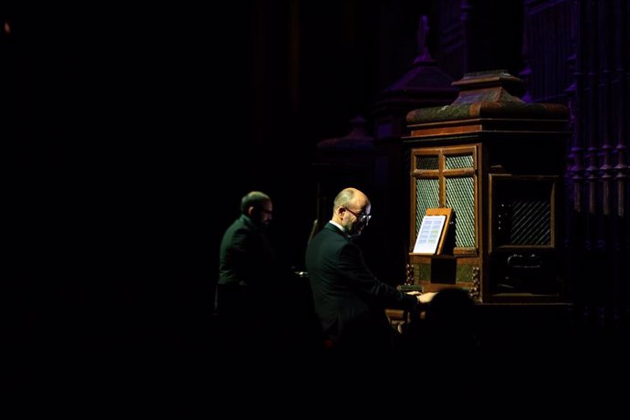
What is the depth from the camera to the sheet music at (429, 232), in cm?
1300.8
